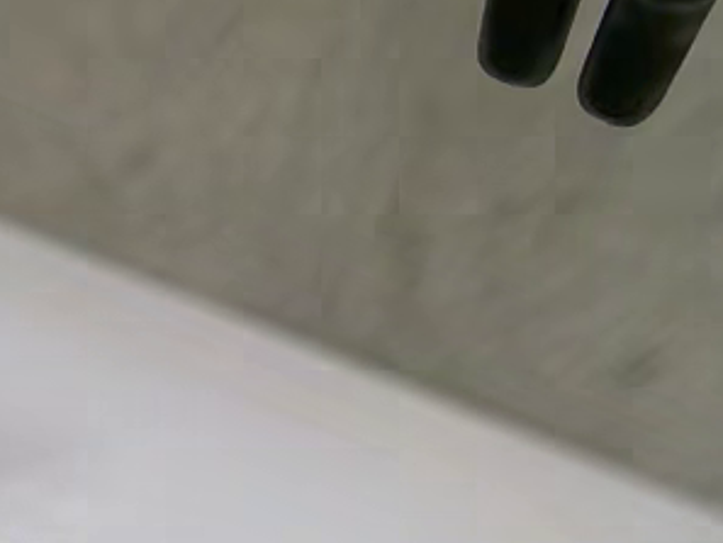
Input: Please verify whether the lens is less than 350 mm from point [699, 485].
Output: Nope.
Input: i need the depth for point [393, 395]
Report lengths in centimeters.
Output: 68.9 cm.
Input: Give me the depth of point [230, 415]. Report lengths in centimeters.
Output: 56.9 cm.
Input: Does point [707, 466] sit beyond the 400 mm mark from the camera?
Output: Yep.
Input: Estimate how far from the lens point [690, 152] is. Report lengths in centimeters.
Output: 63.6 cm.
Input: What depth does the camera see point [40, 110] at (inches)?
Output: 32.2 in.
